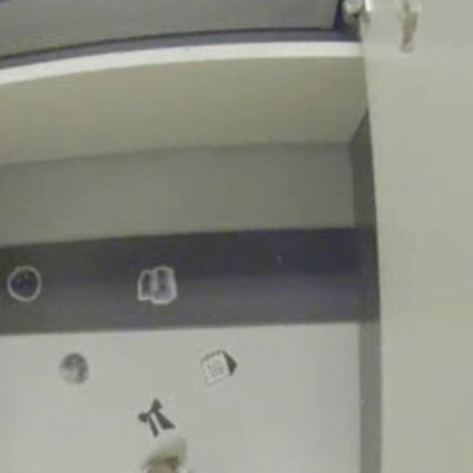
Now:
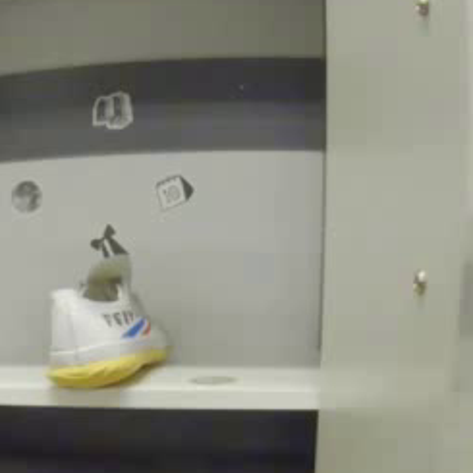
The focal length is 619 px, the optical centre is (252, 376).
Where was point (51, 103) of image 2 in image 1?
[96, 275]
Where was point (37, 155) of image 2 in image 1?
[84, 327]
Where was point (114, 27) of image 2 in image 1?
[157, 197]
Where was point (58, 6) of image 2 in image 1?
[101, 173]
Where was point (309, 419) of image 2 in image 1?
out of view
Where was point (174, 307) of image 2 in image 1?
out of view
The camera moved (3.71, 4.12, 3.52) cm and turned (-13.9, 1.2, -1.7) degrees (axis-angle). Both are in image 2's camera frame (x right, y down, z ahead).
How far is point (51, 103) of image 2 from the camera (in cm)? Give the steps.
Same point in image 1: (96, 275)
Lens distortion: too large to triangulate
Depth ~ 60.5 cm
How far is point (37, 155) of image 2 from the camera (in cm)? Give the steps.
Same point in image 1: (84, 327)
Lens distortion: too large to triangulate
Depth ~ 62.7 cm
